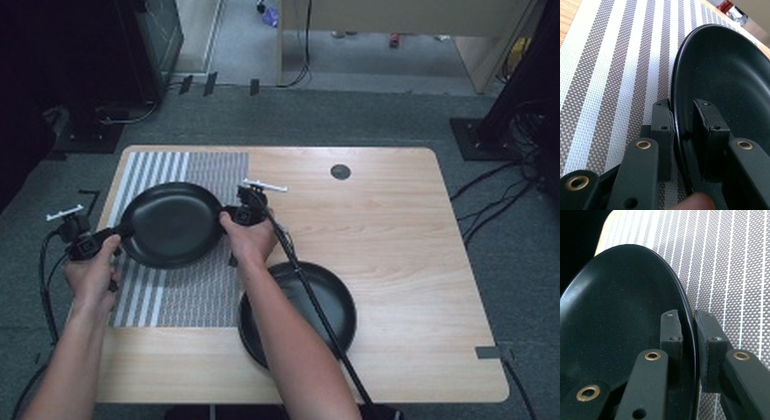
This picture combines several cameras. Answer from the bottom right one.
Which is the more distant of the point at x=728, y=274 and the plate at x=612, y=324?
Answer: plate at x=612, y=324
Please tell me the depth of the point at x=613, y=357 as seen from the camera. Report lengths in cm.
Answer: 17.7
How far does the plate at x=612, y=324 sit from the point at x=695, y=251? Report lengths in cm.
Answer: 10.8
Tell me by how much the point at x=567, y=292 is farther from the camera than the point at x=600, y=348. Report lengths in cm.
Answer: 3.6
